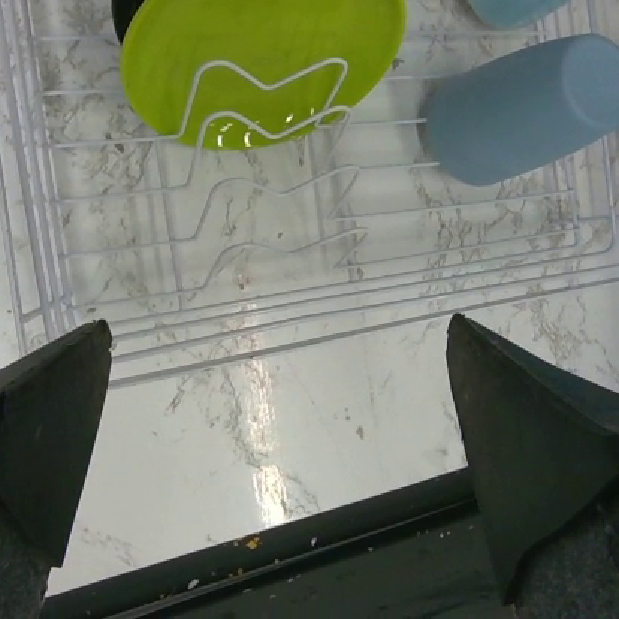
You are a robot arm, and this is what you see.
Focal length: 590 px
**Question:** Along the approach direction, how far is the green plate near column 262, row 38 past the fingertips? Give it in cm. Round it.
**Answer:** 18 cm

